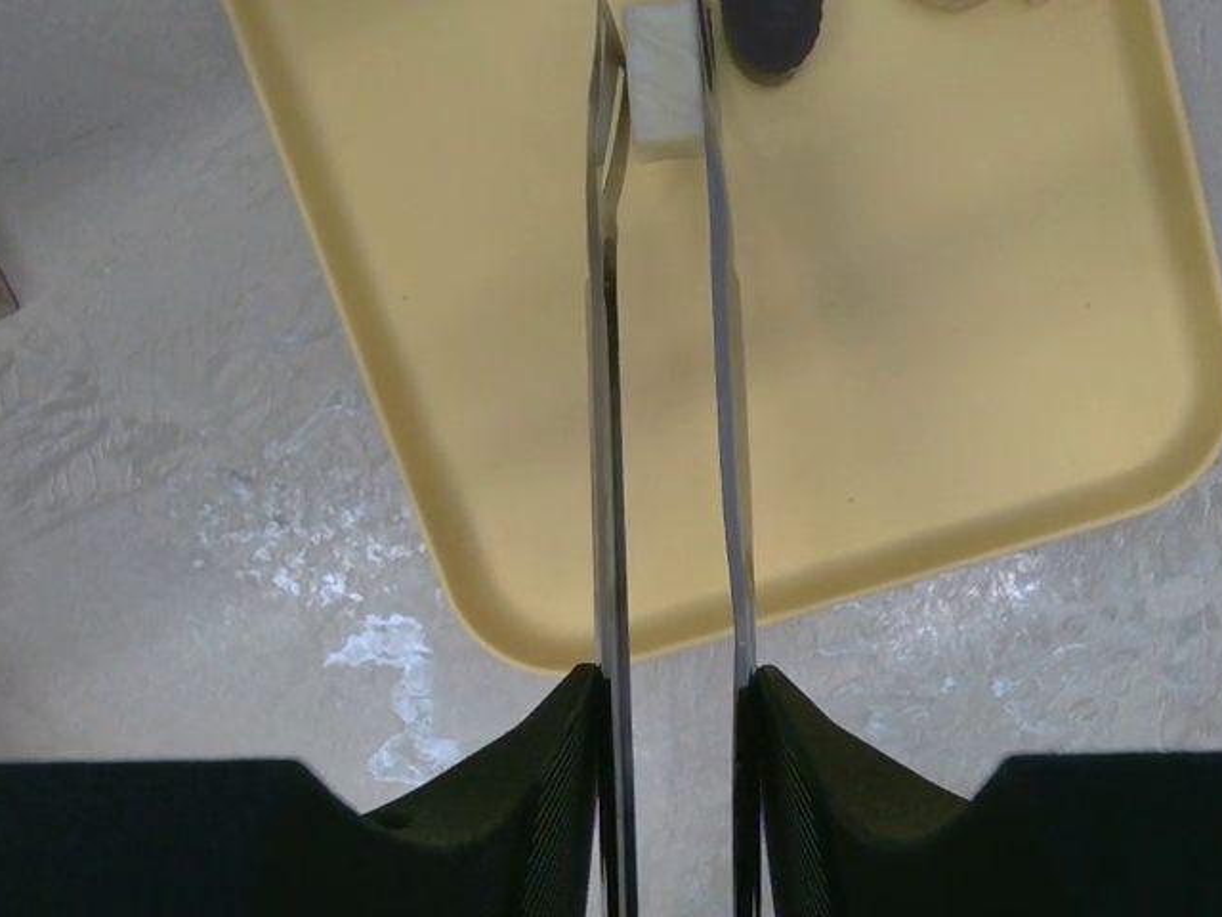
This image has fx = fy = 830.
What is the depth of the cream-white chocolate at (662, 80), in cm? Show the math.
True span ≈ 1.8 cm
Edge pixels: (626, 84), (698, 78)
Span in pixels = √((698 - 626)² + (84 - 78)²) = 72 px
Distance from the camera = focal length · true span / span in pixels = 830 · 1.8 / 72 = 20.8 cm
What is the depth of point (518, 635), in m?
0.244
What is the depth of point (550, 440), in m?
0.237
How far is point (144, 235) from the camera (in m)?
0.234
